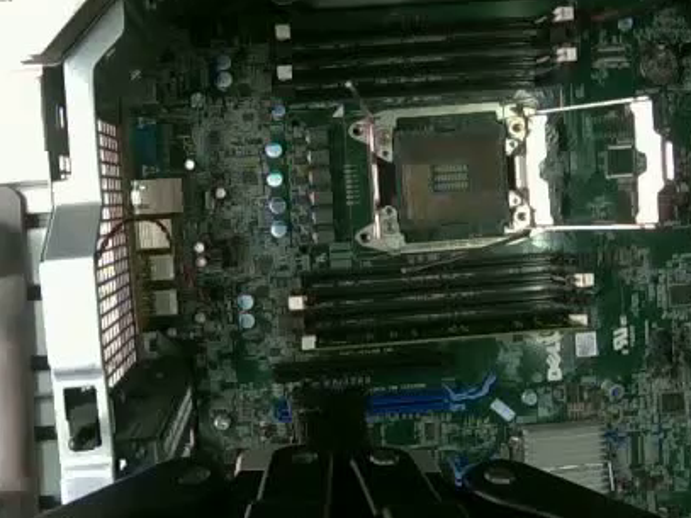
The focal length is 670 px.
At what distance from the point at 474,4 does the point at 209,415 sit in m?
0.257

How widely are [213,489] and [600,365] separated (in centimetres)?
31.7

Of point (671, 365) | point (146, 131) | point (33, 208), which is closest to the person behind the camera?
point (146, 131)

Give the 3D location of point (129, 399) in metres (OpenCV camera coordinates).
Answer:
(-0.089, 0.058, 0.274)

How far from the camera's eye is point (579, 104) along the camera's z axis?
358 millimetres

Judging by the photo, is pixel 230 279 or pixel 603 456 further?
pixel 603 456

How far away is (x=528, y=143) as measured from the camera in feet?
1.152

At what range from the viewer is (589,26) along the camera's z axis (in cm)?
35.3

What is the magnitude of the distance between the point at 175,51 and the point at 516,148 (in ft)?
0.607

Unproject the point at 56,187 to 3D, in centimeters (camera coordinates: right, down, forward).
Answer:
(-9.3, -2.3, 20.8)

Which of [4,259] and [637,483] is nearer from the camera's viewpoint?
[4,259]

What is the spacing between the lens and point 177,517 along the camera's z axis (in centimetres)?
9.4

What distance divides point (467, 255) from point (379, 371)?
7.7 cm

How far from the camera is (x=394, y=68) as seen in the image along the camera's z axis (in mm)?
347

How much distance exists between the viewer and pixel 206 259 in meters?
0.342

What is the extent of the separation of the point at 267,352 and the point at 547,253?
15.7 cm

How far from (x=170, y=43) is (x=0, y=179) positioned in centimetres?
12.2

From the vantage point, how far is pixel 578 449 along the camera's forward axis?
14.72 inches

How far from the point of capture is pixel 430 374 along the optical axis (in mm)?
363

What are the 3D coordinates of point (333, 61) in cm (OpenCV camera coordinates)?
(-0.6, -10.2, 34.2)

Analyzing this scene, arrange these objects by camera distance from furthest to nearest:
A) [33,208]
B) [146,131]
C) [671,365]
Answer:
[671,365] → [33,208] → [146,131]

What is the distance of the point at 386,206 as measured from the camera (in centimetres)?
35.2
